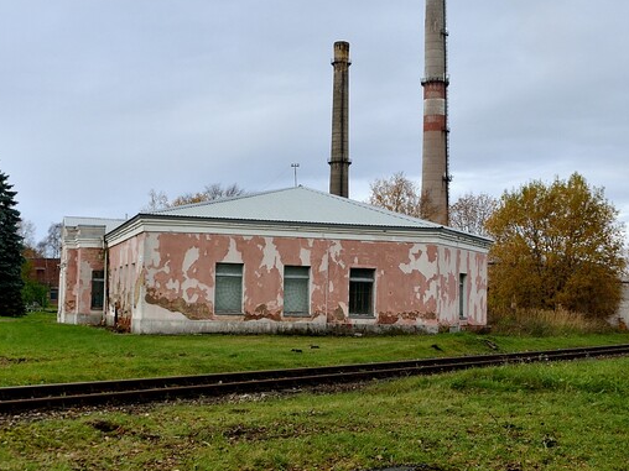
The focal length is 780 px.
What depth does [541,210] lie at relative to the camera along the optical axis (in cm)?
4943

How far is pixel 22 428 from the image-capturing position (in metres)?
9.40

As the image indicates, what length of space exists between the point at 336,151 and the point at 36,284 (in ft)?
121

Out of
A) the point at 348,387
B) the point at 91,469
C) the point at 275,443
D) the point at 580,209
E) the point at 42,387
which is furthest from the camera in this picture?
the point at 580,209

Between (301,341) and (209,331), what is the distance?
165 inches

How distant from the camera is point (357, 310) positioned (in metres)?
29.5

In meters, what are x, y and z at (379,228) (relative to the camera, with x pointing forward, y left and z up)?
(29.75, -2.43, 0.28)

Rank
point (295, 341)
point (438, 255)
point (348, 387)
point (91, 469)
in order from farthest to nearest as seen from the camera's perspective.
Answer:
point (438, 255)
point (295, 341)
point (348, 387)
point (91, 469)

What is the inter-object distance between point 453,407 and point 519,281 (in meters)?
38.5

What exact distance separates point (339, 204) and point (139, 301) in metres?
9.38

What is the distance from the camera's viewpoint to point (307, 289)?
28899 millimetres

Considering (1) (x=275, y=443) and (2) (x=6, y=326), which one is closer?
(1) (x=275, y=443)

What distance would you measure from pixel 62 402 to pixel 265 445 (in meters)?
3.82

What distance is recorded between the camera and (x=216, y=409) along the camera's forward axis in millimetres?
11618

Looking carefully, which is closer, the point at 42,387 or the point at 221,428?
the point at 221,428

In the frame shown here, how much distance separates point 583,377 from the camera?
1437 cm

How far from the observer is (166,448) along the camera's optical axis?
8.73 metres

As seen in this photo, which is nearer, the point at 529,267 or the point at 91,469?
the point at 91,469

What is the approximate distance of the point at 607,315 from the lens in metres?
49.5

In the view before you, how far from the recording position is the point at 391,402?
1246 cm

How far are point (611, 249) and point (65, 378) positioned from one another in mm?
41553

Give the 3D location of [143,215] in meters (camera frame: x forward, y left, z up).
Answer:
(27.37, 6.07, 0.70)

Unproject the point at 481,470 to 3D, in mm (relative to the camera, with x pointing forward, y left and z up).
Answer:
(8229, -1697, -2407)
